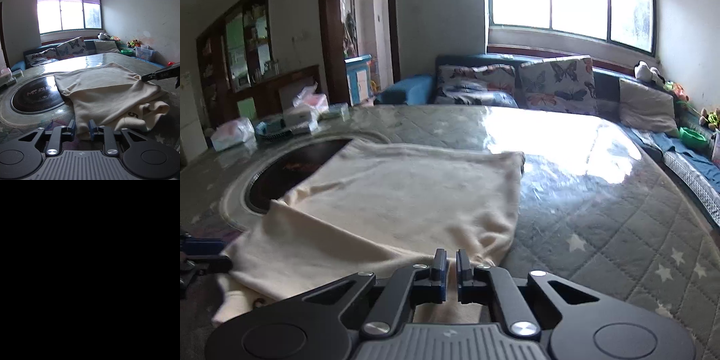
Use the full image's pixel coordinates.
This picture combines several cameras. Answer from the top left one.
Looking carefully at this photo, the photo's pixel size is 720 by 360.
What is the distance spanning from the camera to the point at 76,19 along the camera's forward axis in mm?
2583

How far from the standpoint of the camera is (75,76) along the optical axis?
0.384 m

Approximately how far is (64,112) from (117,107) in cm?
11.5

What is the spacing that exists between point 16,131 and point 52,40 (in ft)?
8.279

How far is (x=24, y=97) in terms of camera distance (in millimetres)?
282

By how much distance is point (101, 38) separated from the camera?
243.3 centimetres

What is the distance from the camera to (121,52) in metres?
2.229

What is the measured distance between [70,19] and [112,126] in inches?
127.82

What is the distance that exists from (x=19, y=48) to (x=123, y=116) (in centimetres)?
227.1

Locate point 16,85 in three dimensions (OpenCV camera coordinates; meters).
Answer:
(-0.318, -0.026, 0.362)

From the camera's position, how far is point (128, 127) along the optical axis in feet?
0.499

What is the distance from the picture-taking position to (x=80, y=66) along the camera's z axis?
0.510 meters

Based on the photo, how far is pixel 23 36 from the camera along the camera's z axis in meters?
1.567

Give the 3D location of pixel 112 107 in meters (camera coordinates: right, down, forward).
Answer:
(0.044, 0.034, 0.199)

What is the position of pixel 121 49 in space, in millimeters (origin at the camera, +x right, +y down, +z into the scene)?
(843, -1066, 2485)

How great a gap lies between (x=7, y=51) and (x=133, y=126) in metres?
2.370

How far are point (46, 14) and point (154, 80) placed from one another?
3.071m

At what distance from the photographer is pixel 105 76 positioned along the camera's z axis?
0.361 metres

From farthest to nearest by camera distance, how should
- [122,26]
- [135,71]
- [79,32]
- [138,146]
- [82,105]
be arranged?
1. [79,32]
2. [122,26]
3. [135,71]
4. [82,105]
5. [138,146]

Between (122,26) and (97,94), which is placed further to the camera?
(122,26)

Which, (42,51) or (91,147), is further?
(42,51)

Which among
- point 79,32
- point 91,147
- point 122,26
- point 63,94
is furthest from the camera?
point 79,32
